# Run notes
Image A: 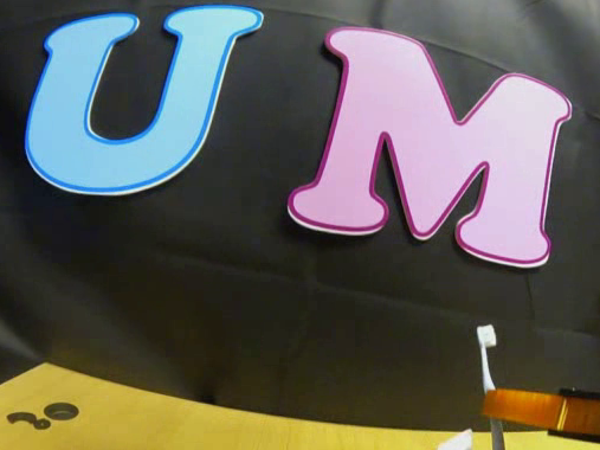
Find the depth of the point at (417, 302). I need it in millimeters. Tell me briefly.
Around 457 mm.

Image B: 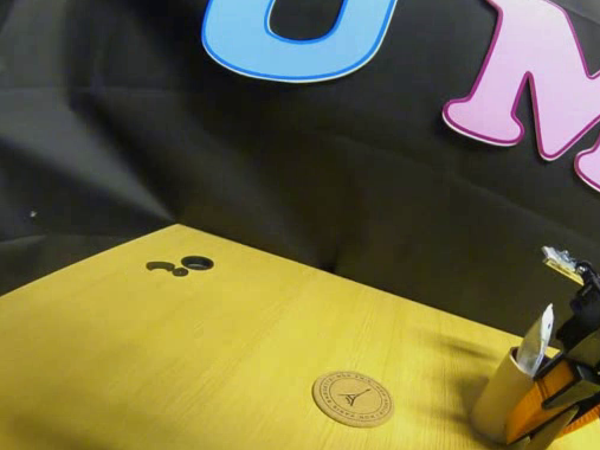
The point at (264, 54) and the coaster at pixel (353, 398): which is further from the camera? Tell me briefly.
Farther: the point at (264, 54)

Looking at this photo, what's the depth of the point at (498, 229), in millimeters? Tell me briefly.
Approximately 523 mm.

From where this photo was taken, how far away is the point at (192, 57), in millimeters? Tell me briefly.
571 mm from the camera.

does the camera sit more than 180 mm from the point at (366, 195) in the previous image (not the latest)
Yes.

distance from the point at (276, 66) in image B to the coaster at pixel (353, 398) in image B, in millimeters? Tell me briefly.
About 523 mm, straight-line.

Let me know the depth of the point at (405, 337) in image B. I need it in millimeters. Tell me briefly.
Maybe 497 mm.

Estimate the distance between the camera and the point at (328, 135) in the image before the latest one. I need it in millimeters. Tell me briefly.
Somewhere near 448 mm.

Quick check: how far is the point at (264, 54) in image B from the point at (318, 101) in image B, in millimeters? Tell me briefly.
It comes to 121 mm.

